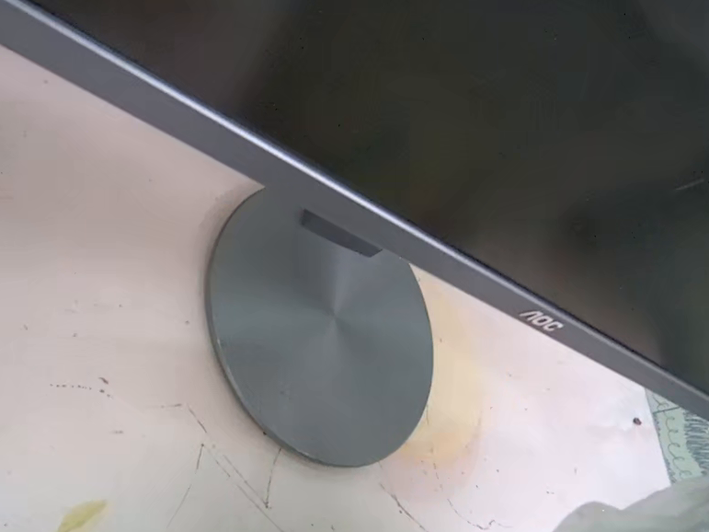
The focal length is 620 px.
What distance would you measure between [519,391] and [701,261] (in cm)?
32.4

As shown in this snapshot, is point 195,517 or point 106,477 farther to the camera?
point 195,517

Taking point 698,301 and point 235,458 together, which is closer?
point 698,301

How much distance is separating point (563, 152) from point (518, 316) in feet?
0.311

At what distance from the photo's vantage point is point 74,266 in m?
0.349

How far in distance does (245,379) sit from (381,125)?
0.750ft

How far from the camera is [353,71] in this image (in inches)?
7.11

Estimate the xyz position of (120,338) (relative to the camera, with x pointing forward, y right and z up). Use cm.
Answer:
(35.0, -13.9, -4.0)

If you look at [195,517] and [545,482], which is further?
[545,482]

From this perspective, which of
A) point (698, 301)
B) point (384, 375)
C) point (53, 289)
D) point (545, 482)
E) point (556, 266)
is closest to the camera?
point (556, 266)

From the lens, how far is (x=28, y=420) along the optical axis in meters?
0.301

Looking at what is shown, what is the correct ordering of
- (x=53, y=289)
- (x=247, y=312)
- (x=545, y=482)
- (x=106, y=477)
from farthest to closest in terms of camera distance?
(x=545, y=482) > (x=247, y=312) > (x=53, y=289) > (x=106, y=477)

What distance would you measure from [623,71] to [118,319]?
28.3 cm

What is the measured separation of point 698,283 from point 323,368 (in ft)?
0.755

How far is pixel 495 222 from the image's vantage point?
0.237 meters

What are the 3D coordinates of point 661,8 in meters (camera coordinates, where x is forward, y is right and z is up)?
(0.170, 0.074, 0.057)

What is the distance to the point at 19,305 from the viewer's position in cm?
32.1

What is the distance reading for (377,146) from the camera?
8.03 inches

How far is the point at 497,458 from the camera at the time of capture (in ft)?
1.697

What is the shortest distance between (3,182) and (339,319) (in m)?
0.232

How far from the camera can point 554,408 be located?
590mm

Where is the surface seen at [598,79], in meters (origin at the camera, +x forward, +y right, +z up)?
(0.187, 0.065, 0.046)

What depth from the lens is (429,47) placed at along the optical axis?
175mm
